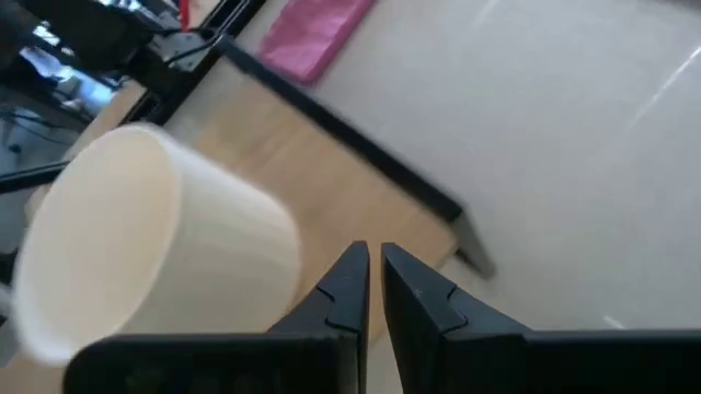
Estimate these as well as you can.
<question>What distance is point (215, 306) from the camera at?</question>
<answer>roughly 13.5 centimetres</answer>
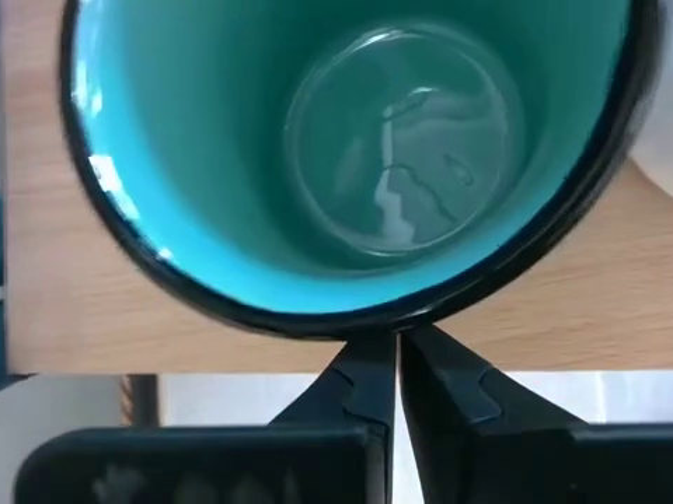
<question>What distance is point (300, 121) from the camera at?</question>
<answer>roughly 15.3 centimetres</answer>
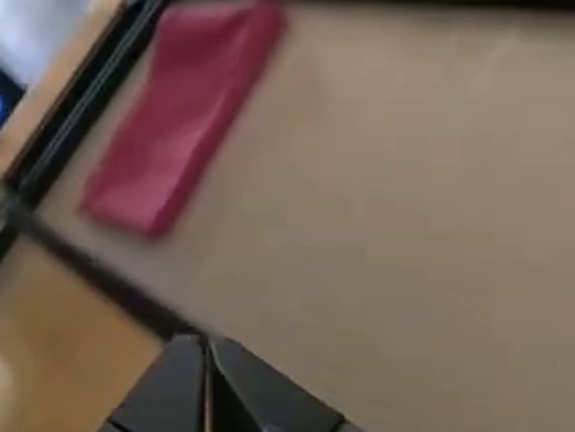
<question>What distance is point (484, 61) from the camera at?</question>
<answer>roughly 46.8 centimetres</answer>
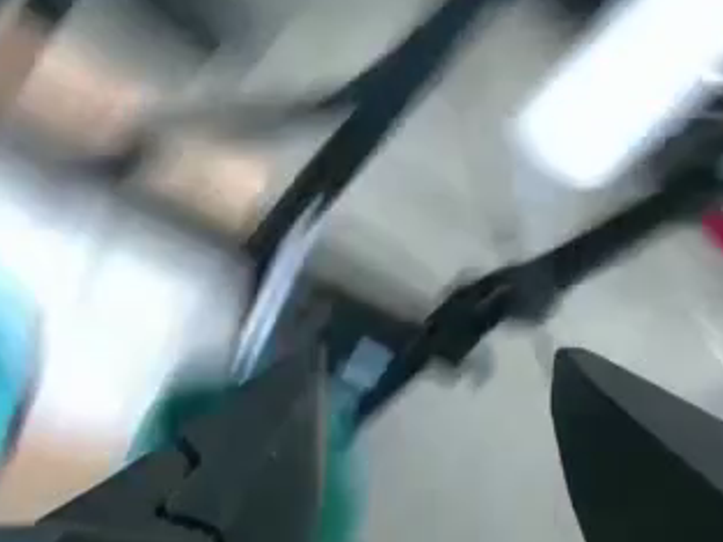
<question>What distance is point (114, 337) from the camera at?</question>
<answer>roughly 56.1 centimetres</answer>
